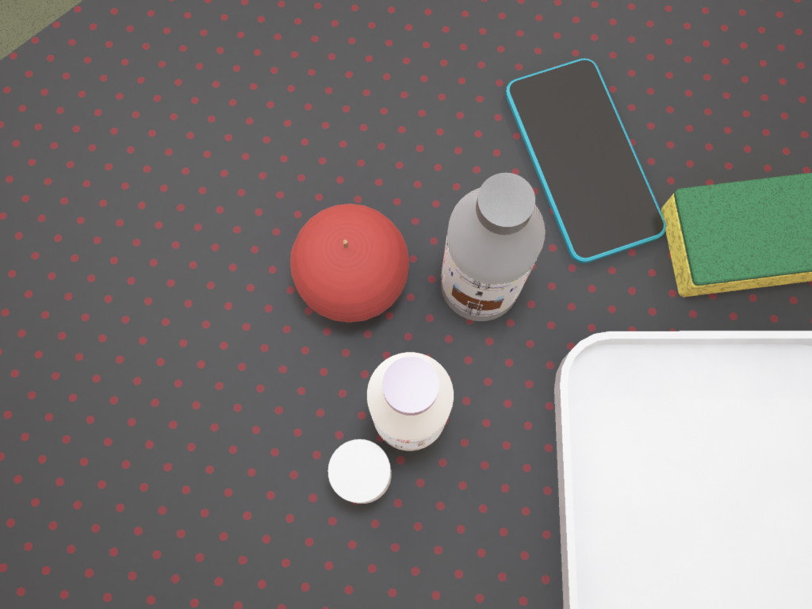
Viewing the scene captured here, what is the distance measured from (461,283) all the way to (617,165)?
0.173 meters

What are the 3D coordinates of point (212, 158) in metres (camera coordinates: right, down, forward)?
(-0.142, -0.107, 0.626)

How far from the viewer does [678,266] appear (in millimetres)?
593

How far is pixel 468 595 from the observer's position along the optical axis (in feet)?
1.815

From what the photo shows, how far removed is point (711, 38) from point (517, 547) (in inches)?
15.90

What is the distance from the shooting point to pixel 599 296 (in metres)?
0.601

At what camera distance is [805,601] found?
0.549 m

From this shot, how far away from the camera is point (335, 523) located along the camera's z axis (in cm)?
56.4

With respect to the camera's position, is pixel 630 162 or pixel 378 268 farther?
pixel 630 162

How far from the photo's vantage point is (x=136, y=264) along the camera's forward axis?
60.6cm

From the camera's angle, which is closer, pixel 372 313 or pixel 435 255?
pixel 372 313

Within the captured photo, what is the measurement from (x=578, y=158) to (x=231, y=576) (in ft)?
1.226

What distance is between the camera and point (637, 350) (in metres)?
0.589

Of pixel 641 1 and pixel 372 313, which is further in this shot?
pixel 641 1

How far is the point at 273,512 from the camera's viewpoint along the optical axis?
1.855ft

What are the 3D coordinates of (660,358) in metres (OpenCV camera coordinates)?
(0.175, 0.037, 0.587)

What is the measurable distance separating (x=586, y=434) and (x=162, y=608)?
0.299 meters
